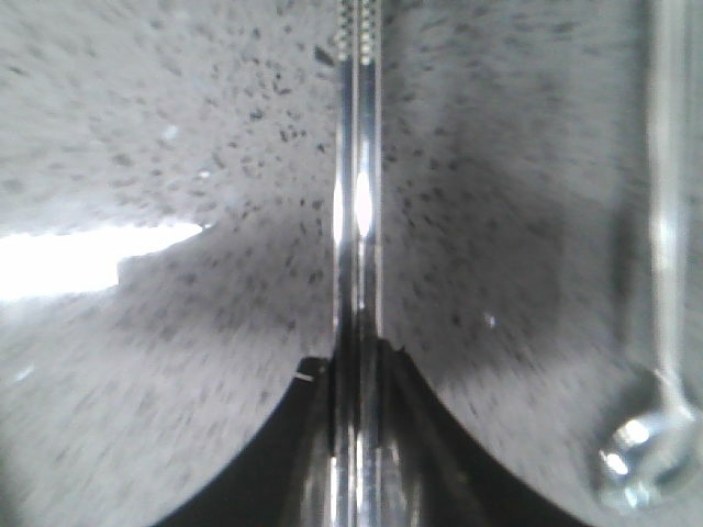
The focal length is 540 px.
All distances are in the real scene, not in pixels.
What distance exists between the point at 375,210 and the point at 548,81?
0.05 m

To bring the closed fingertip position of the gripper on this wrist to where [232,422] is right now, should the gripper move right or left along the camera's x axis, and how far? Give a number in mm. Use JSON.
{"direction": "left", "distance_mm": 34}

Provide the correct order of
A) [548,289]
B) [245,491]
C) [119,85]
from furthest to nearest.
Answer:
1. [548,289]
2. [119,85]
3. [245,491]

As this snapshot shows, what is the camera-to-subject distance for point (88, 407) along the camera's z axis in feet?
0.46

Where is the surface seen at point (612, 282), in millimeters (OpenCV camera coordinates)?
(71, 9, 145)

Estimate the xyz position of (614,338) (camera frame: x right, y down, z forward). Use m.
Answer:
(0.073, 0.024, 0.150)

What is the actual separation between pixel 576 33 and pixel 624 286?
6.6 centimetres

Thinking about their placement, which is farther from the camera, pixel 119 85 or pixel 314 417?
pixel 119 85

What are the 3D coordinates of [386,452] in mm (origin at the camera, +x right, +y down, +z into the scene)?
(7, 38, 102)

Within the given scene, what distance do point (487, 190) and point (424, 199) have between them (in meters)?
0.02

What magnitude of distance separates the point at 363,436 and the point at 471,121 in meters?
0.08

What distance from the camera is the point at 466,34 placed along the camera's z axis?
0.405 feet

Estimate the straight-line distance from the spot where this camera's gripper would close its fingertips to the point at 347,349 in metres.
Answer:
0.02

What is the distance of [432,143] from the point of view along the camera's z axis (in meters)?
0.13

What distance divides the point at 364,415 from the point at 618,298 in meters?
0.08

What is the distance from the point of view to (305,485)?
0.07 meters

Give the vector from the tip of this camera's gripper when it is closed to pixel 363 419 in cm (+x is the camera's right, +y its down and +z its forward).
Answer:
(0.1, 0.9, 1.6)

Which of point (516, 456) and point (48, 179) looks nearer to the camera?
point (48, 179)

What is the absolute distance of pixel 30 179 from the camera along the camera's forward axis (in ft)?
0.40

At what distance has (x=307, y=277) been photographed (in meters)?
0.14

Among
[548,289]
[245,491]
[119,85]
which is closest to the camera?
[245,491]

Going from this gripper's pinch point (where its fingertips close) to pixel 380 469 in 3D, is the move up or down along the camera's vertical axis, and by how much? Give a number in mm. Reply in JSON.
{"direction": "down", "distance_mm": 21}

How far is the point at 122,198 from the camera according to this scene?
0.13 meters

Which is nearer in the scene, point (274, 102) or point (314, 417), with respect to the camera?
point (314, 417)

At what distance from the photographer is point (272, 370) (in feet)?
0.47

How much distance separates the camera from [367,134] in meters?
0.13

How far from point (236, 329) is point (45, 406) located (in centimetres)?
5.2
